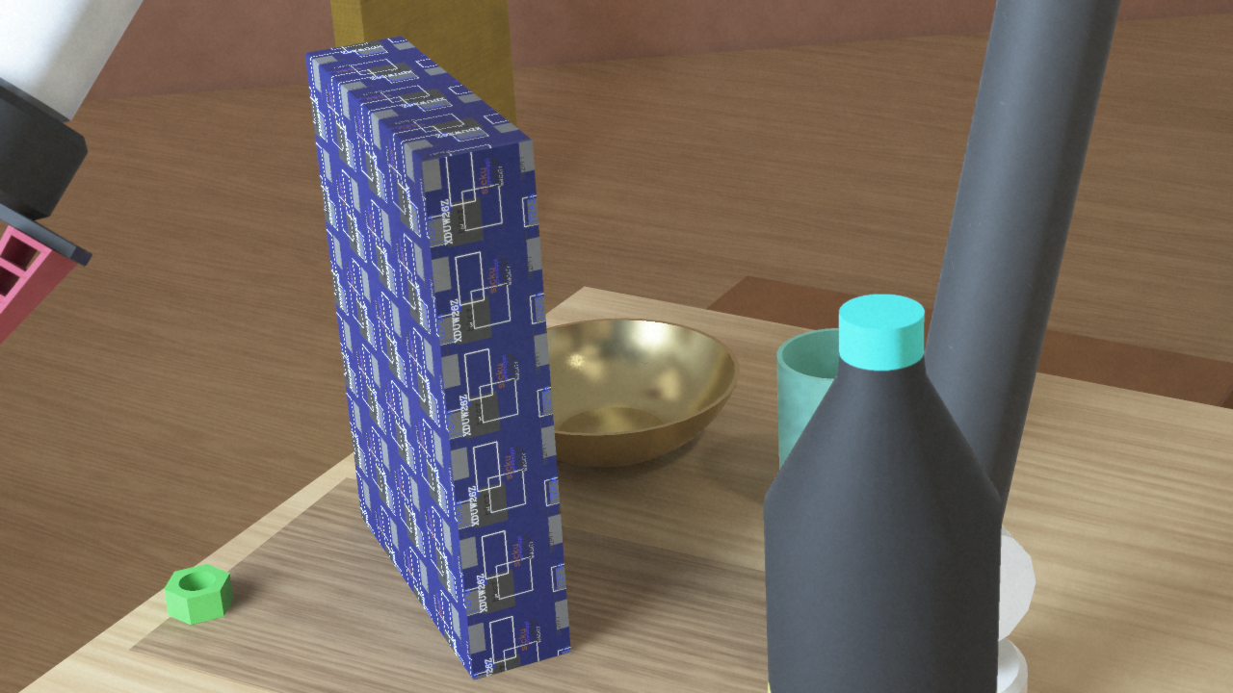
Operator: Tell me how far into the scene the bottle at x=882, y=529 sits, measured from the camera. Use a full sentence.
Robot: From the lens, the bottle at x=882, y=529 is about 75.6 cm away.
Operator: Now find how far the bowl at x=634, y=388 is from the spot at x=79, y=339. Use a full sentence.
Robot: The 3D distance between the spot at x=79, y=339 and the bowl at x=634, y=388 comes to 226.4 cm.
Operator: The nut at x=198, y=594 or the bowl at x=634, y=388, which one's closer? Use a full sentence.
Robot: Of the bowl at x=634, y=388 and the nut at x=198, y=594, the lower depth value goes to the nut.
